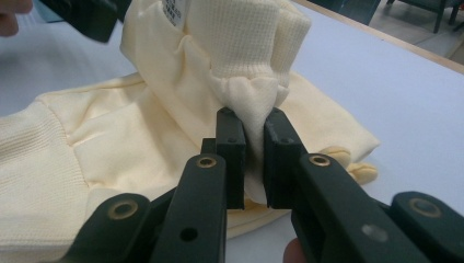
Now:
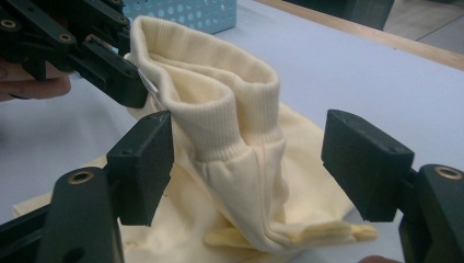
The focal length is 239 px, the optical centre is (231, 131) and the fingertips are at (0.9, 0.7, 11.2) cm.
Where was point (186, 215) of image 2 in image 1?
[167, 158]
